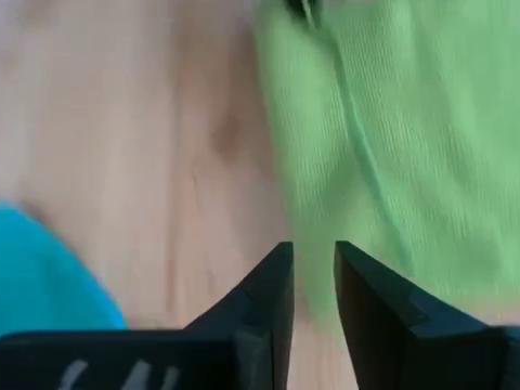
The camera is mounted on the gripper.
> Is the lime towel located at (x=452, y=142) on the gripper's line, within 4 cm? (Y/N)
N
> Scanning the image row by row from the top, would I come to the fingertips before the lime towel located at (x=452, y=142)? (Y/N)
N
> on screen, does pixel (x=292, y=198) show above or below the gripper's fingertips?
above
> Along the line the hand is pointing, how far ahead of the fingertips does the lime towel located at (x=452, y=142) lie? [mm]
94 mm
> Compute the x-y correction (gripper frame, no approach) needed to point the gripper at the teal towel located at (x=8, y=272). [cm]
left: 14.8 cm; down: 4.2 cm
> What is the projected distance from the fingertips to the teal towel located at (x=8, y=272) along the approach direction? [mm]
55 mm
